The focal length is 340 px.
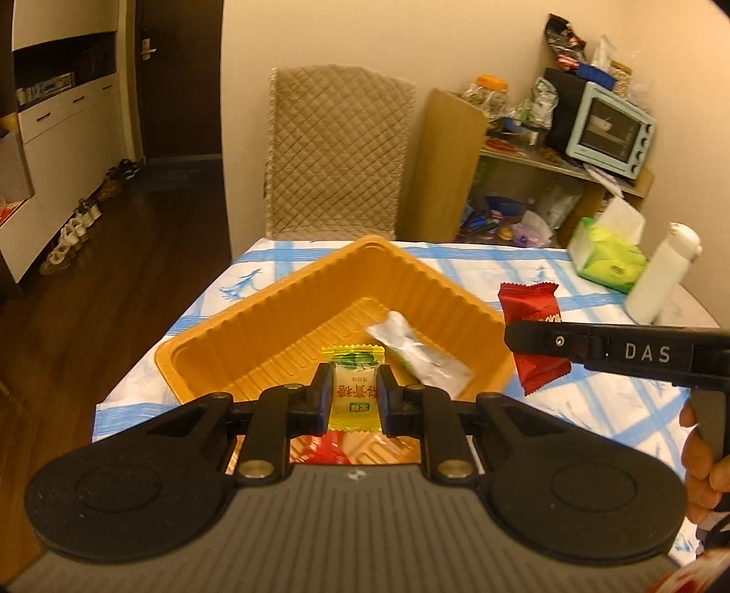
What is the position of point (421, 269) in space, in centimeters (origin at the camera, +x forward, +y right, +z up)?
(35.8, 6.9, 2.1)

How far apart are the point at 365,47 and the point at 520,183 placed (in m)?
0.870

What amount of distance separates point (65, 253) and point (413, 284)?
6.455 feet

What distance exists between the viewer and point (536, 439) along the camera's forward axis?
0.064 metres

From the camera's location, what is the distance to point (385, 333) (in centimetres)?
34.2

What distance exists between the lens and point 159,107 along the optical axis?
85.57 inches

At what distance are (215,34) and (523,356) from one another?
2.817 m

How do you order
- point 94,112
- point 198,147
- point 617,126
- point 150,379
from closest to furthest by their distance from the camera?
point 150,379 → point 617,126 → point 94,112 → point 198,147

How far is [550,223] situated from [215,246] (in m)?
1.588

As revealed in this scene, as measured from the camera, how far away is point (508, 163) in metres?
1.258

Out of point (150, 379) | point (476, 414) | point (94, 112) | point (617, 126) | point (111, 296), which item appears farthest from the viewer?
point (94, 112)

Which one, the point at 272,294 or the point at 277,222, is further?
the point at 277,222

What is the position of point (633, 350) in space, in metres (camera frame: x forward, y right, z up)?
(0.099, 0.108, -0.024)

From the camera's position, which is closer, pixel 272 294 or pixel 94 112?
pixel 272 294

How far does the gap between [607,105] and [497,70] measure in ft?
1.418

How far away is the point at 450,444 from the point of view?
2.69 inches

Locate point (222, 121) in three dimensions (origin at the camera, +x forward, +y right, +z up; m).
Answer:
(1.032, -0.471, 0.592)

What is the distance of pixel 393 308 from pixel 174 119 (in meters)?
2.813

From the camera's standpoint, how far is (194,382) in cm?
25.4

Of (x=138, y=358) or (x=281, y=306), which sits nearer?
(x=281, y=306)

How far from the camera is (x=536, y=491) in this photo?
0.048 m

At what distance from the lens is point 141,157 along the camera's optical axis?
2.369 meters

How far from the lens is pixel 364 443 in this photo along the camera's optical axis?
0.269m
